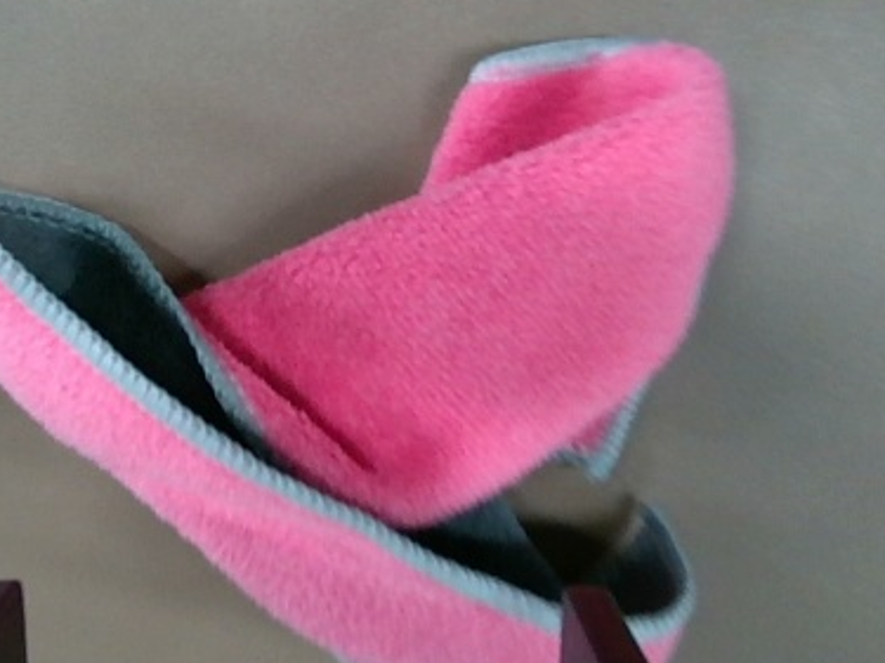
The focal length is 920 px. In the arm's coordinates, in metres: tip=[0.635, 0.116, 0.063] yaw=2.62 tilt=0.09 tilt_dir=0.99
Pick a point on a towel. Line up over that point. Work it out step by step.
Towel: at (333, 416)
Spot straight below the gripper: (307, 552)
Error right in the image ≈ 0.005 m
Error up in the image ≈ 0.023 m
Image right, in the arm's axes = (cos(yaw), sin(yaw)) = (cos(2.62), sin(2.62)) = (-0.867, 0.498)
Image up, in the arm's axes = (-sin(yaw), cos(yaw)) = (-0.498, -0.867)
Move = error right · image right + error up · image up = 0.005 · (-0.867, 0.498) + 0.023 · (-0.498, -0.867) = (-0.016, -0.017) m
Goal = tip + move = (0.635, 0.116) + (-0.016, -0.017) = (0.619, 0.099) m
Distance to move = √((-0.016)² + (-0.017)²) = 0.023 m
Already lined up (within 0.02 m)? 0.023 ≥ 0.02, so no
